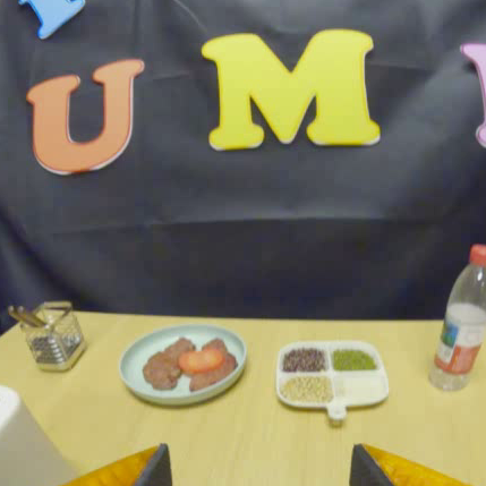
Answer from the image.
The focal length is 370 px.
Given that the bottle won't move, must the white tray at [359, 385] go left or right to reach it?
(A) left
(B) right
B
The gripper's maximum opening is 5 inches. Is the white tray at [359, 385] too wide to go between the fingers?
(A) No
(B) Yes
B
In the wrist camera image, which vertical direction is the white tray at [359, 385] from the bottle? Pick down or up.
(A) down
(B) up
A
